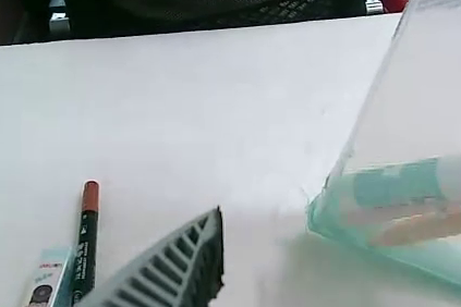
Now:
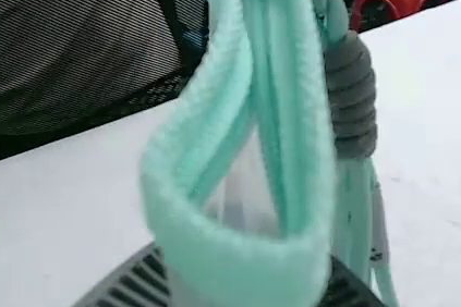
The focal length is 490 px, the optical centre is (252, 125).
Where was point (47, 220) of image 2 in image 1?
[170, 110]
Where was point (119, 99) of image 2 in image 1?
[245, 6]
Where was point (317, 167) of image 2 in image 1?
out of view
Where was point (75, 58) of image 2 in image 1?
out of view
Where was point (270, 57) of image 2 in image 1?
out of view
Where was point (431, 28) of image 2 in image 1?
out of view
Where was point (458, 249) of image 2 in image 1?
out of view
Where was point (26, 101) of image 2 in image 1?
out of view
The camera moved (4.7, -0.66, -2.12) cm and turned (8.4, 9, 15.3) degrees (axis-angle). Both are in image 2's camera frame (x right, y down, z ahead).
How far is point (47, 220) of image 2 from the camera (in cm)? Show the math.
Match in image 1: (170, 110)
Lens distortion: small
Corrected for the turn = (170, 110) rotated by (-8.4, -9, -15.3) degrees = (96, 216)
Shift in x = 96 - 47 = 49 px
Pixels from centre = 96 - 252 = -156 px
Depth = (focal length * move right - pixels from centre * move ahead) / shift = (490 * 4.7 - (-156) * (-2.12)) / 49 = (2303 - 330.72) / 49 = 1972.28 / 49 = 40.3 cm
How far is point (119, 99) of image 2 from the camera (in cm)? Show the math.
Match in image 1: (245, 6)
Lens distortion: small
Corrected for the turn = (245, 6) rotated by (-8.4, -9, -15.3) degrees = (147, 94)
Shift in x = 147 - 119 = 28 px
Pixels from centre = 147 - 252 = -105 px
Depth = (focal length * move right - pixels from centre * move ahead) / shift = (490 * 4.7 - (-105) * (-2.12)) / 28 = (2303 - 222.6) / 28 = 2080.4 / 28 = 74.3 cm
